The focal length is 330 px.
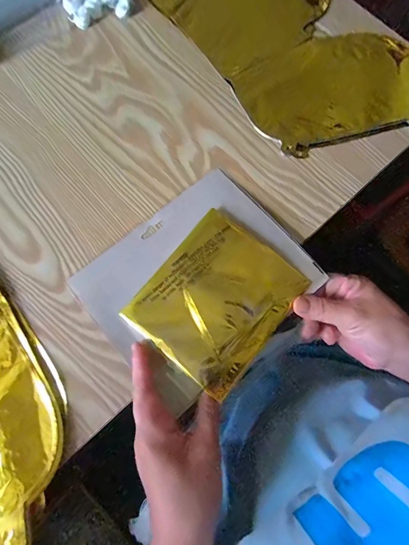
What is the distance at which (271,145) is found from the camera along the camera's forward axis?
358mm

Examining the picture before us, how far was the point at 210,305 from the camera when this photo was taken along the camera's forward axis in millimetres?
298

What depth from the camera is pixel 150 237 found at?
0.33 meters

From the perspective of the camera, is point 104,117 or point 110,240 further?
point 104,117

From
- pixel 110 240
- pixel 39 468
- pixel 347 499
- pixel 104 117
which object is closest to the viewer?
pixel 347 499

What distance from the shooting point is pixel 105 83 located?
0.38 metres

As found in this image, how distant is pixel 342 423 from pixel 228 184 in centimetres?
25.5

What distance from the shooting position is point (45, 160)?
0.35 meters

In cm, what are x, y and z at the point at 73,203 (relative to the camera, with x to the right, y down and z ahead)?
(-13.6, -7.2, 34.1)

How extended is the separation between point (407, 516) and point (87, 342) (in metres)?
0.26

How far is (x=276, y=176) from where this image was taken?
34.8 cm

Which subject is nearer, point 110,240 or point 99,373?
point 99,373

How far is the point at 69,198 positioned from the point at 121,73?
0.548 feet

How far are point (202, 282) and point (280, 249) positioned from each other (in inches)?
3.27

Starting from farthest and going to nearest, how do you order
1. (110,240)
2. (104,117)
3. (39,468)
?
1. (104,117)
2. (110,240)
3. (39,468)

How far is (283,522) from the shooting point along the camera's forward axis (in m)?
0.20

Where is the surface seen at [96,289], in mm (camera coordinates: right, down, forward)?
(-103, 16, 316)

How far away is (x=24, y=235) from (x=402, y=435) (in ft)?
1.17

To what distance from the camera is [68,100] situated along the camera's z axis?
0.37 m

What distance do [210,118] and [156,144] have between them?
70 millimetres

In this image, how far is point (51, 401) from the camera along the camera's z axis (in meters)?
0.29

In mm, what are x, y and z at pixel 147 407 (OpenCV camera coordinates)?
(-44, 106, 258)
